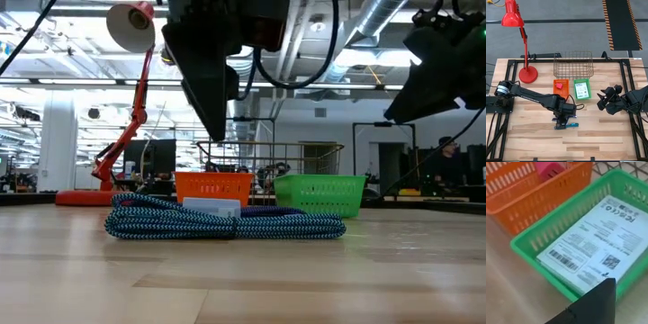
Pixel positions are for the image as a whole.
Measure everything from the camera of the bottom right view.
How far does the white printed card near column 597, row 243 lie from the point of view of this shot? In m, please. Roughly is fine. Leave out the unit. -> 0.25
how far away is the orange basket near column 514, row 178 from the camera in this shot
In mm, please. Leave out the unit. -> 392
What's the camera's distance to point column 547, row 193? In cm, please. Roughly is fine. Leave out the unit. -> 31
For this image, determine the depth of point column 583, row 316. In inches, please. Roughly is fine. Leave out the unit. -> 3
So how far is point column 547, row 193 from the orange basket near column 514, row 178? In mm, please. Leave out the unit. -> 104
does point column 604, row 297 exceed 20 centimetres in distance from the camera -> no
